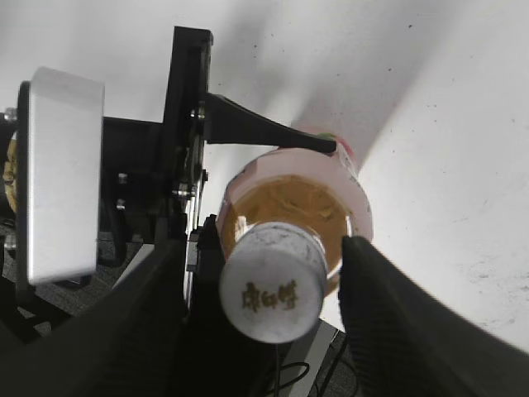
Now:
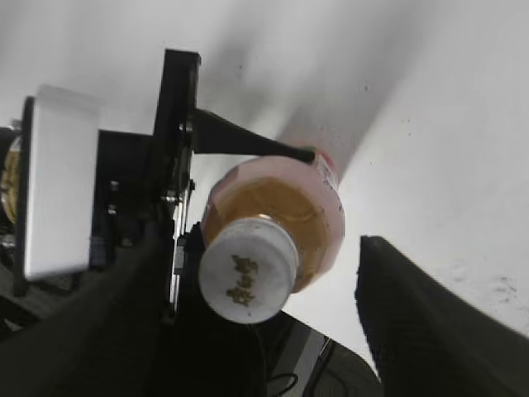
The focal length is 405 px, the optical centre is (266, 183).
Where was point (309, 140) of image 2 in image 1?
[328, 126]
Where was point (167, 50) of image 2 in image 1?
[177, 28]
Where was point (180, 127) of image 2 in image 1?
[192, 114]
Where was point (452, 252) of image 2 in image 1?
[477, 246]
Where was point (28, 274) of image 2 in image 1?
[32, 279]
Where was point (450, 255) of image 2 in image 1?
[474, 248]
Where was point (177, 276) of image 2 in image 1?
[190, 273]
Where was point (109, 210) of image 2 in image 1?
[117, 205]
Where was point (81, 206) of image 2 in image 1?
[85, 205]
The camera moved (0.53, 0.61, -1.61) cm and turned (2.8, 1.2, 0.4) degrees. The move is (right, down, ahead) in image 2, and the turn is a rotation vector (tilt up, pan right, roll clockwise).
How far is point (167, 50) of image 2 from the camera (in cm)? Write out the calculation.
Match in image 1: (177, 28)
Lens distortion: small
Corrected for the turn = (177, 28) rotated by (-2.8, -1.2, -0.4) degrees = (169, 50)
Parallax in x = 169 - 167 = 2 px, too small to triangulate
Depth by eye ≈ 21.8 cm
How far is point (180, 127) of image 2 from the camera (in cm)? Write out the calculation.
Match in image 1: (192, 114)
Lens distortion: small
Corrected for the turn = (192, 114) rotated by (-2.8, -1.2, -0.4) degrees = (183, 135)
Parallax in y = 135 - 127 = 8 px, too small to triangulate
Depth by eye ≈ 22.1 cm
